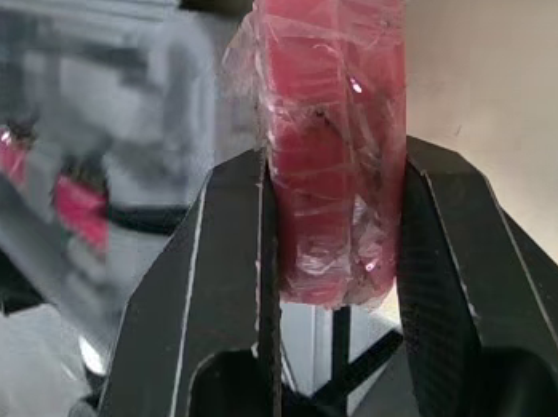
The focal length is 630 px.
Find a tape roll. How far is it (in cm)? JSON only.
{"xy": [323, 61], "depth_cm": 7.6}
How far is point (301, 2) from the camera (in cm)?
7.8
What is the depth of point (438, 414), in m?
0.07
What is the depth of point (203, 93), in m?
0.16
